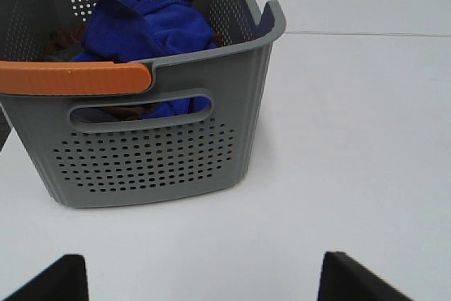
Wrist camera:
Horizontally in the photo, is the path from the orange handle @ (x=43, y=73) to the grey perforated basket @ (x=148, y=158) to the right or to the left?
right
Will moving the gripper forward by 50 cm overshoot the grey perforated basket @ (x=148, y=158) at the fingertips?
yes
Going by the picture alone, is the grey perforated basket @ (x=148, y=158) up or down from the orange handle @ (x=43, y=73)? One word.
down
